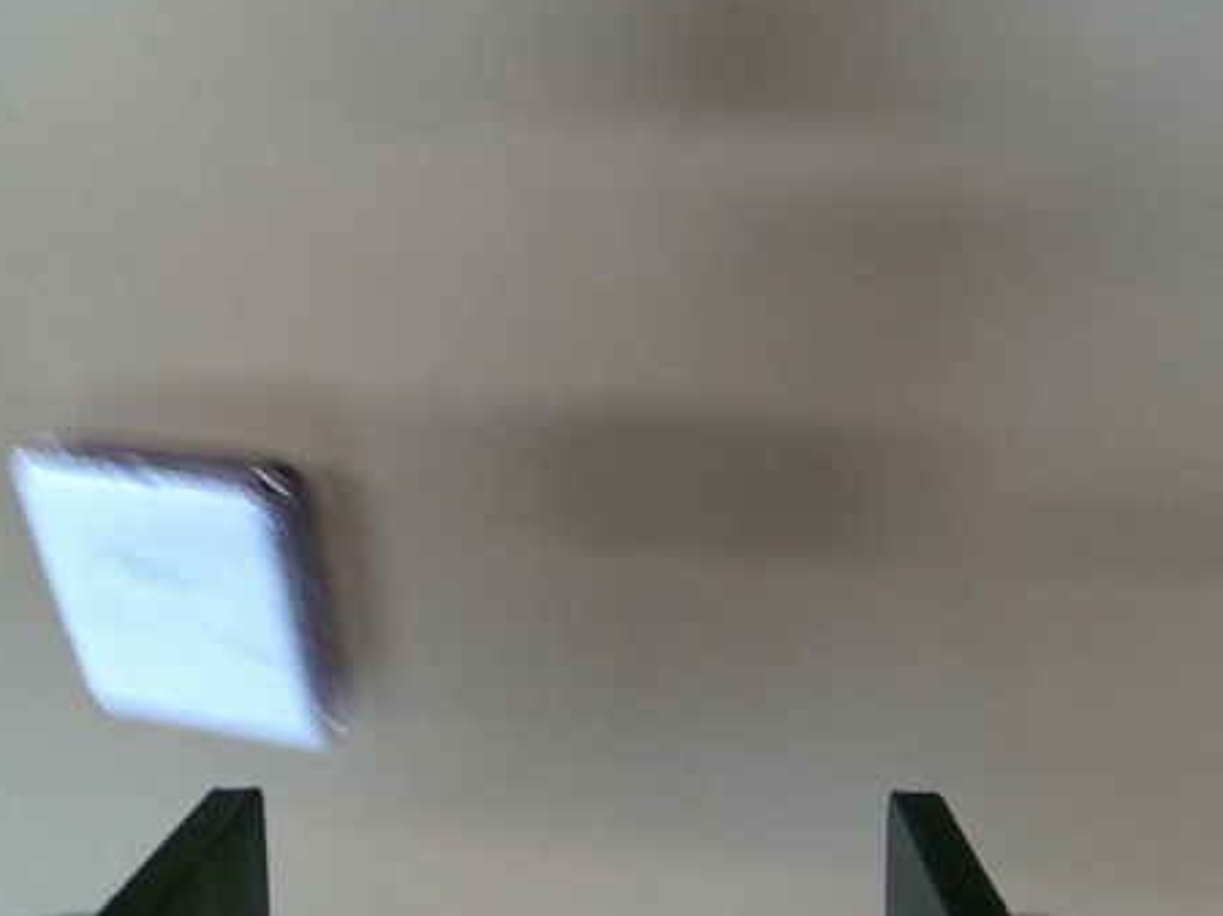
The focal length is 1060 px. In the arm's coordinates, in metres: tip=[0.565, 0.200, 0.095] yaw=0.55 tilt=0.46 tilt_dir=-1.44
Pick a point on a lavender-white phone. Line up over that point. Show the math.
Lavender-white phone: at (175, 591)
Going straight down, the gripper lands at: (682, 473)
Error right in the picture ≈ -0.136 m
Error up in the picture ≈ -0.042 m
Picture right, in the arm's axes = (cos(yaw), sin(yaw)) = (cos(0.55), sin(0.55)) = (0.853, 0.523)
Picture up, in the arm's axes = (-sin(yaw), cos(yaw)) = (-0.523, 0.853)
Move = error right * picture right + error up * picture up = -0.136 * (0.853, 0.523) + (-0.042) * (-0.523, 0.853) = (-0.094, -0.107) m
New position = tip + move = (0.565, 0.200) + (-0.094, -0.107) = (0.471, 0.093) m
Length of the move = sqrt((-0.094)^2 + (-0.107)^2) = 0.142 m
Lined up before moving (within 0.02 m)? 0.142 >= 0.02, so no
